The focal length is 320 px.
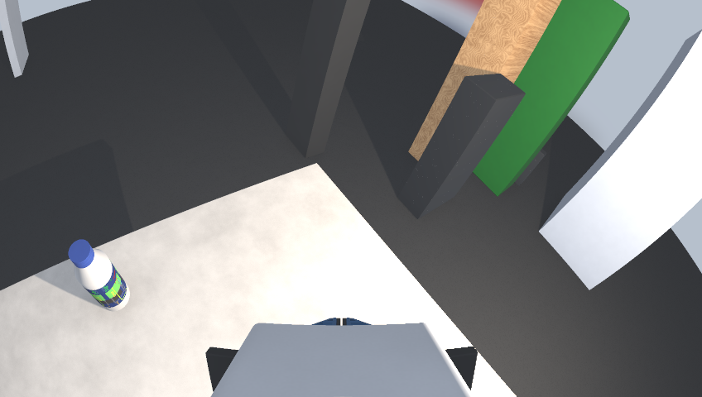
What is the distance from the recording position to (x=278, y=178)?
56.7cm

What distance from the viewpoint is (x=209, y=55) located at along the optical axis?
6.533 ft

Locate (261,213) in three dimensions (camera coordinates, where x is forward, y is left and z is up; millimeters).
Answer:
(508, 146, -25)

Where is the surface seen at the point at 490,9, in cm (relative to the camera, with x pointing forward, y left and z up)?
(112.7, -60.2, 81.6)

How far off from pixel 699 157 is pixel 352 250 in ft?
5.44

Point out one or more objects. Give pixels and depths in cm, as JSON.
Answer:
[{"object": "bottle", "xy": [98, 275], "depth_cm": 27.9}]

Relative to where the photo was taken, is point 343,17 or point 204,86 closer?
point 343,17

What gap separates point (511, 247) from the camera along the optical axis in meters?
1.55

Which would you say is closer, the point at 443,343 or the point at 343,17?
the point at 443,343

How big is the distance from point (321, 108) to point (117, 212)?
985 millimetres

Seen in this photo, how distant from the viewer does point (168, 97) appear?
159.5 cm

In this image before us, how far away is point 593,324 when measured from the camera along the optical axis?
1.35m

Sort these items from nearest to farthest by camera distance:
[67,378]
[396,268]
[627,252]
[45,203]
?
[67,378], [396,268], [45,203], [627,252]

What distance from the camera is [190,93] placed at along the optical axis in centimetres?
166.1

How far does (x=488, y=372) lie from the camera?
0.42m

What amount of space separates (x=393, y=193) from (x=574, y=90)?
3.474 ft

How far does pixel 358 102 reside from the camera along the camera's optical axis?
80.01 inches

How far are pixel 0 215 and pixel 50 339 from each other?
1.32m
